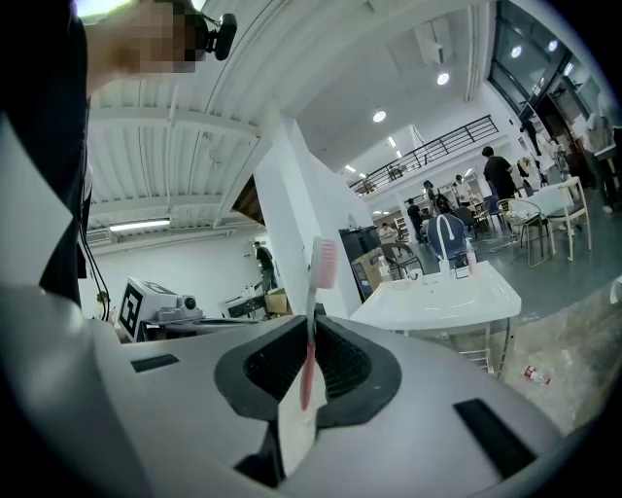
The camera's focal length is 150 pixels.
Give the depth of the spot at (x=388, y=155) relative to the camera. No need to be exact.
Approx. 5.6m
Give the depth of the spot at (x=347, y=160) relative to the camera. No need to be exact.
Approx. 5.7m
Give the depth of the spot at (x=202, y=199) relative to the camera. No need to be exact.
Approx. 2.4m
